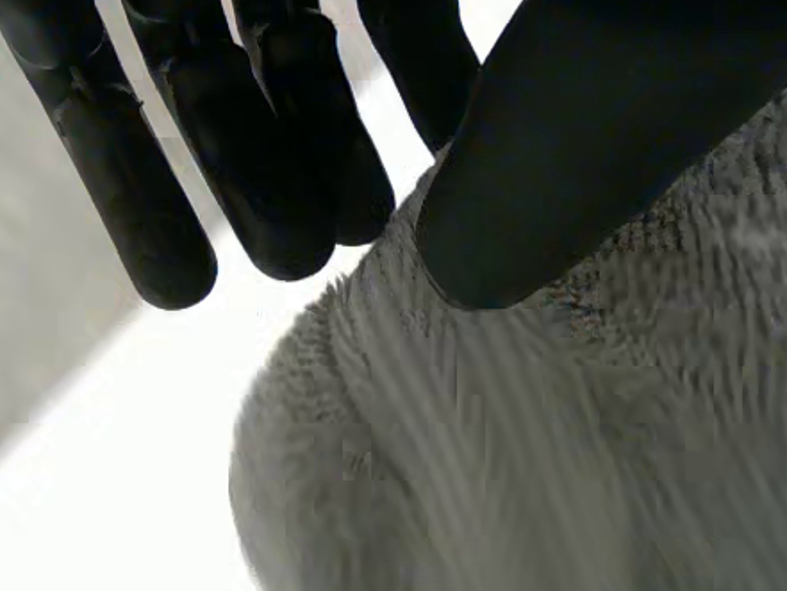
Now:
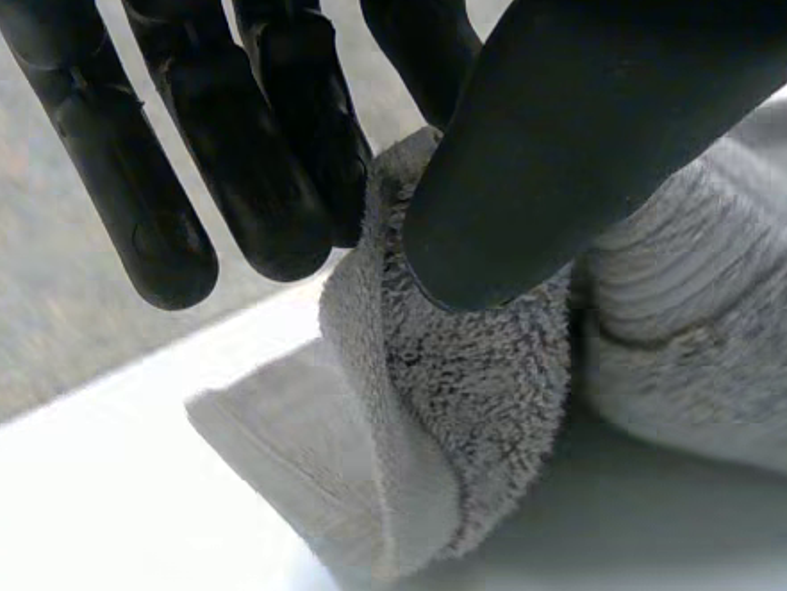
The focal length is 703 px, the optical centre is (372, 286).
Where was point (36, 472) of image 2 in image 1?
out of view
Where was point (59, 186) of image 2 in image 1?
out of view
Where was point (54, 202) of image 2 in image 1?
out of view
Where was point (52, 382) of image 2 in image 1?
out of view
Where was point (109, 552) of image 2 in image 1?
out of view
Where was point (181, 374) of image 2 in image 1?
[33, 473]
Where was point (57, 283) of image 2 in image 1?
out of view
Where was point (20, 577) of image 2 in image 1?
out of view
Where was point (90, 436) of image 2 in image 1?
out of view
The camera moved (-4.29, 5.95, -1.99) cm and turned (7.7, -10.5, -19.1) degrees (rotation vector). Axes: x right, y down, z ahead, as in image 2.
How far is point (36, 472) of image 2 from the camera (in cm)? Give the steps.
Same point in image 1: out of view, so can't triangulate
Depth by eye ≈ 43.3 cm
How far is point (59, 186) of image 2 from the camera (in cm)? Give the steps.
Same point in image 1: out of view, so can't triangulate
Depth by eye ≈ 56.3 cm
